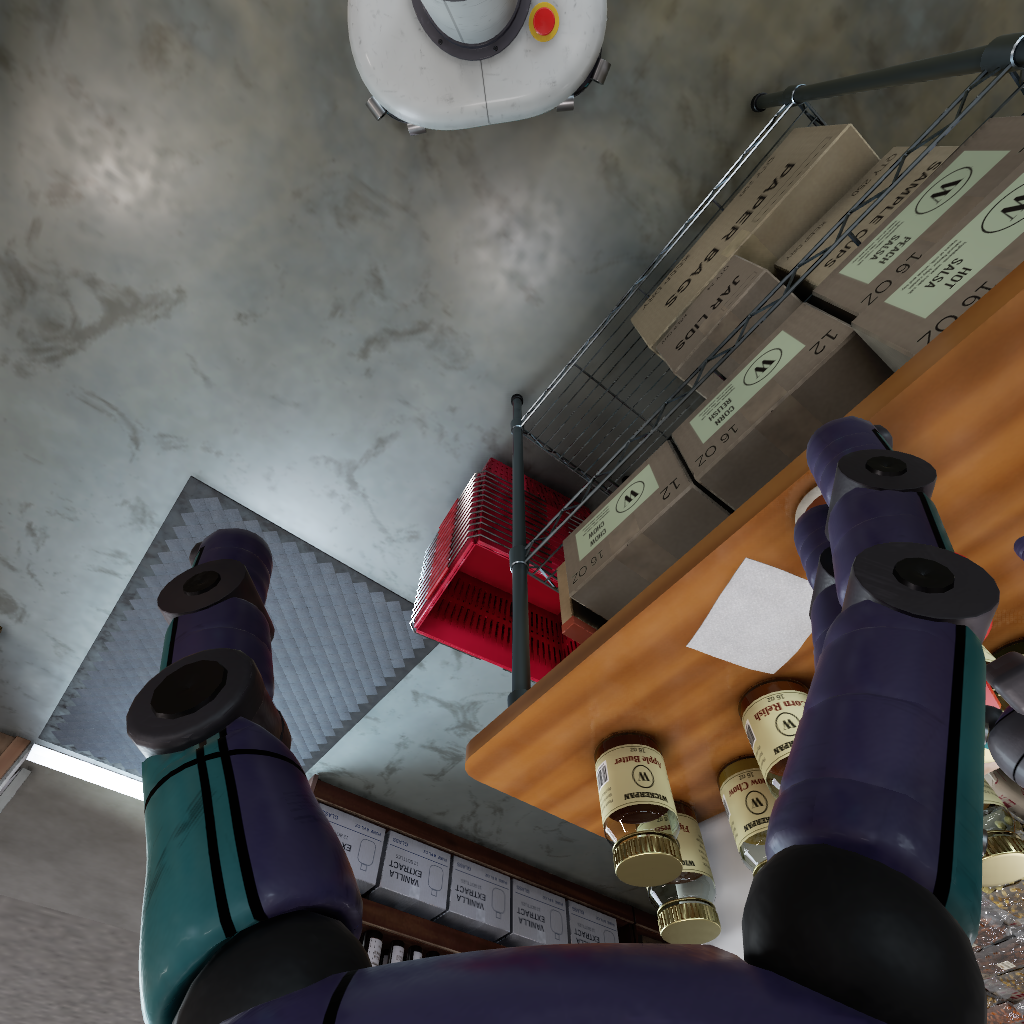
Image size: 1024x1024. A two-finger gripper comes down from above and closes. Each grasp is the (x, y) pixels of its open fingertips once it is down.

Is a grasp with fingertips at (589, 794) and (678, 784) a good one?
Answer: Yes

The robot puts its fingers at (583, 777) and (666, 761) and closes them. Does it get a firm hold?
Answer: No

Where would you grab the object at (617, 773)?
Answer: [[586, 788], [674, 772]]

